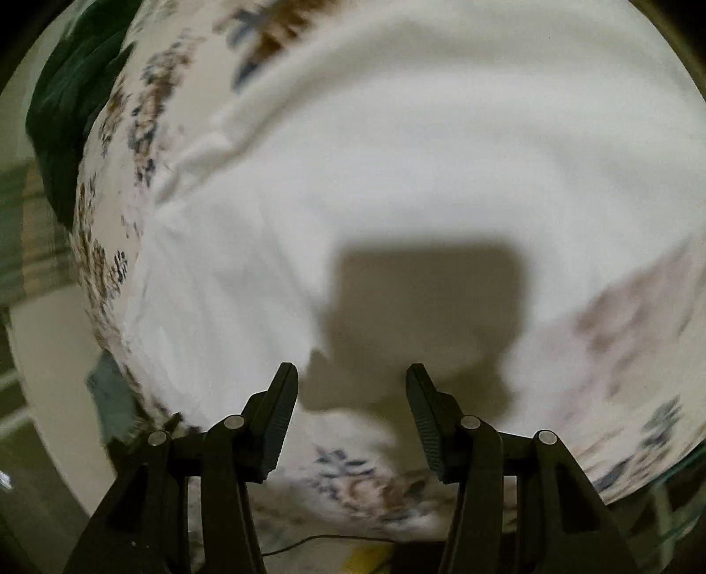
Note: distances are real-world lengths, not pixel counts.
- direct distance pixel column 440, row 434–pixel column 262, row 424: 5 centimeters
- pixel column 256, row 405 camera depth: 8 centimeters
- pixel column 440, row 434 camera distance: 7 centimeters
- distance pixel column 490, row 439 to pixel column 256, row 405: 7 centimeters
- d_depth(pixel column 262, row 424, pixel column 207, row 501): 4 centimeters
